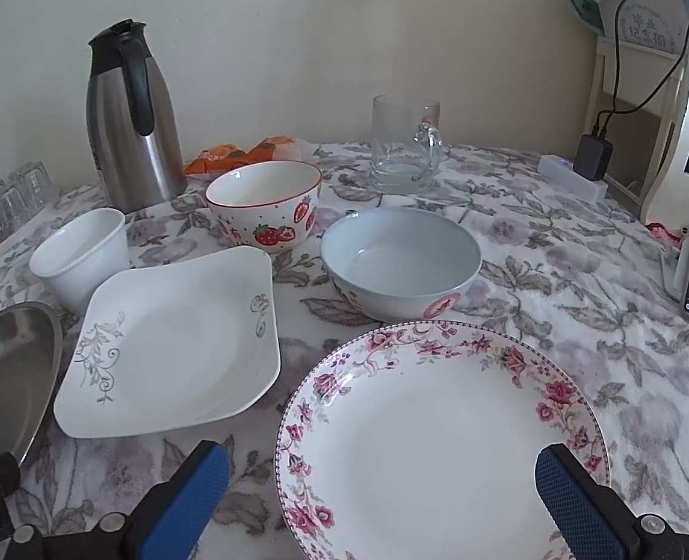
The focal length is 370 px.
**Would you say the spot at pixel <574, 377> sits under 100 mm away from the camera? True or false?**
False.

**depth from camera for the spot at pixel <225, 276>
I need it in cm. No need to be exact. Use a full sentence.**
The spot at pixel <225, 276> lies at roughly 30 cm from the camera.

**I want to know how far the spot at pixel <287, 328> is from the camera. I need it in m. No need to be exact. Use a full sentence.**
The spot at pixel <287, 328> lies at roughly 0.27 m from the camera.

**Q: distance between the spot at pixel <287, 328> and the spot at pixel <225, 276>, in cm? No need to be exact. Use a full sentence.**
The actual distance between the spot at pixel <287, 328> and the spot at pixel <225, 276> is close to 7 cm.

